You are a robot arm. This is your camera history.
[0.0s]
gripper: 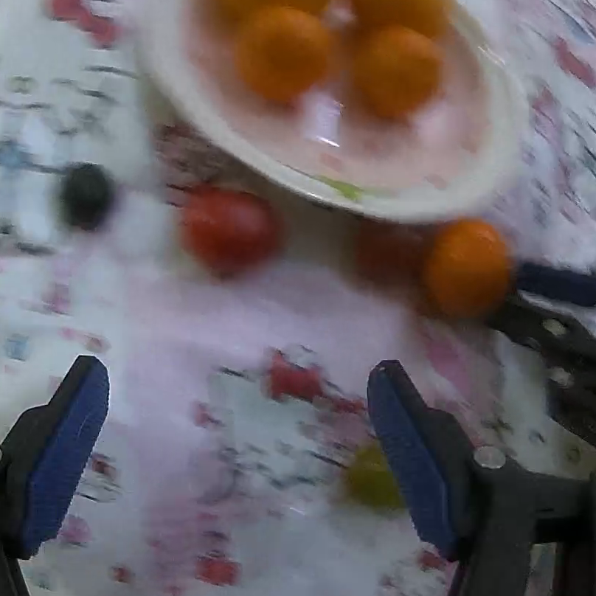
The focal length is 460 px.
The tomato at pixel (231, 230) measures 38 millimeters across.
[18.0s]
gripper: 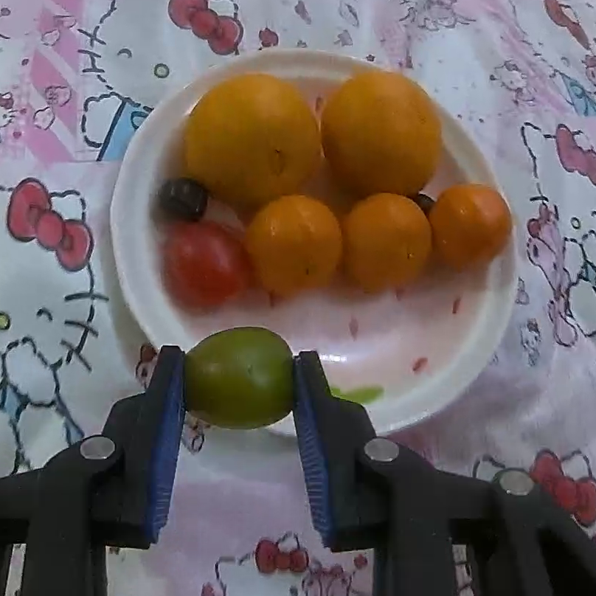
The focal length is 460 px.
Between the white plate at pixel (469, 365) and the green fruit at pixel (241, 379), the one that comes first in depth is the green fruit.
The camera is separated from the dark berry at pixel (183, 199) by 193 millimeters.
